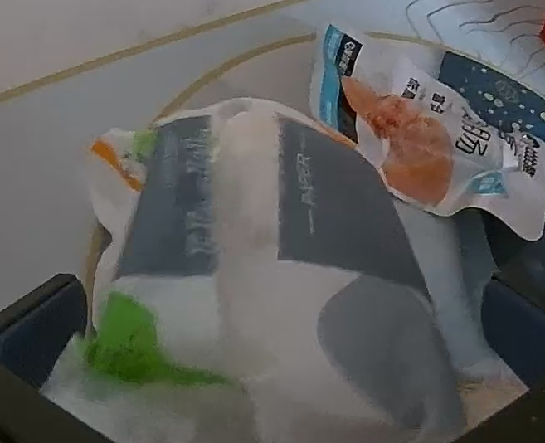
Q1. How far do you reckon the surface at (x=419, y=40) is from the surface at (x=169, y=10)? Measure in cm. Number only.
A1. 11.5

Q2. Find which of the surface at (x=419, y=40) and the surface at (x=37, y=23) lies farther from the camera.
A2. surface at (x=419, y=40)

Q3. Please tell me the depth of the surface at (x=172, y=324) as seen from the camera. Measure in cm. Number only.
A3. 11.9

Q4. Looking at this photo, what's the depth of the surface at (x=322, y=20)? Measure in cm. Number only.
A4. 26.4

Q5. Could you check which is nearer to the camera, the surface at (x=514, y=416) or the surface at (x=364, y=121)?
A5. surface at (x=514, y=416)

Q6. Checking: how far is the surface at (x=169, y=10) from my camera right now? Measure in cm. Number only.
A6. 24.6

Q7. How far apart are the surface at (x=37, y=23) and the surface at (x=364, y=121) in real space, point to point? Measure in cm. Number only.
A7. 13.4

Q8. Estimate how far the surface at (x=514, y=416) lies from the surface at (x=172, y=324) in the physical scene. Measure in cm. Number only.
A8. 6.9

